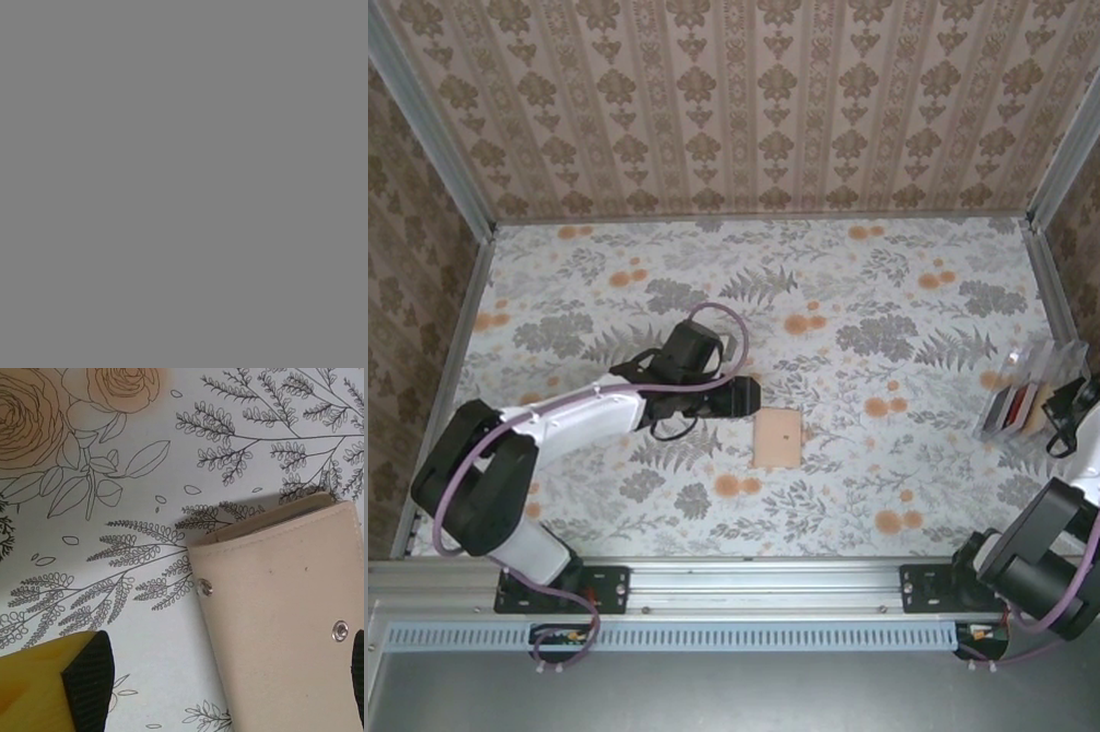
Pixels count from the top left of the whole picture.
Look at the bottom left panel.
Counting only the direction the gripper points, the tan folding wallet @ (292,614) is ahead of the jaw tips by 6 centimetres.
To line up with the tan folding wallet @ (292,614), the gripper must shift right.
